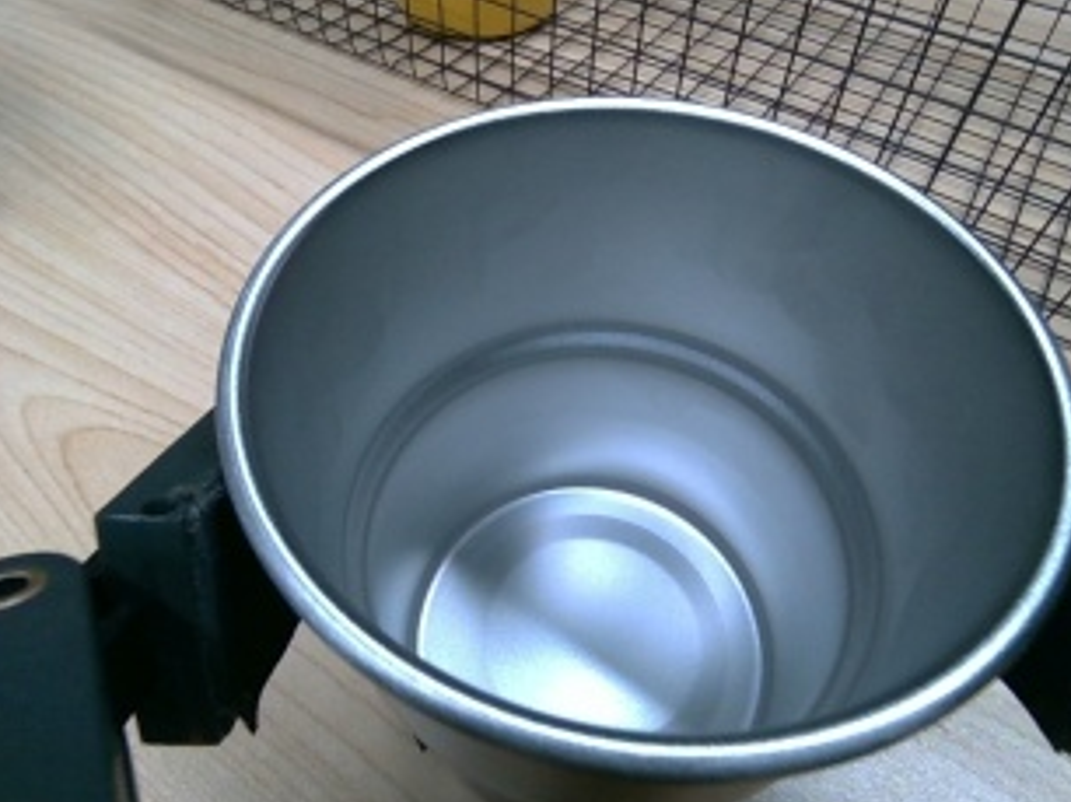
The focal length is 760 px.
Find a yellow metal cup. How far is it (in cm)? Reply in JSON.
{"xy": [505, 8], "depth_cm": 26.1}
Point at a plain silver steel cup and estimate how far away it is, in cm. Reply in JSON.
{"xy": [656, 432], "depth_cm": 11.4}
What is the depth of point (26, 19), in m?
0.273
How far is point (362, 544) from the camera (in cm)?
9.4
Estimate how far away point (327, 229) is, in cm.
7.8
